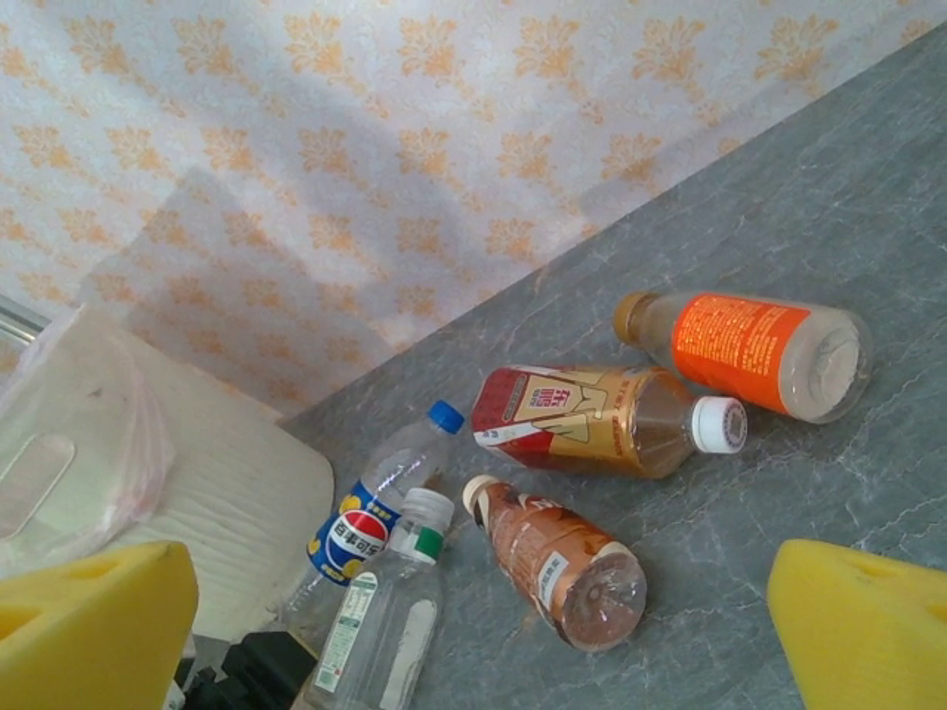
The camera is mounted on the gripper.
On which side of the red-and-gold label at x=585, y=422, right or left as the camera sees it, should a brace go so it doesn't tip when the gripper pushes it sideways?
Right.
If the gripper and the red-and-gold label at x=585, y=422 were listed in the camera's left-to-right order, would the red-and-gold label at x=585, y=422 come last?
Yes.
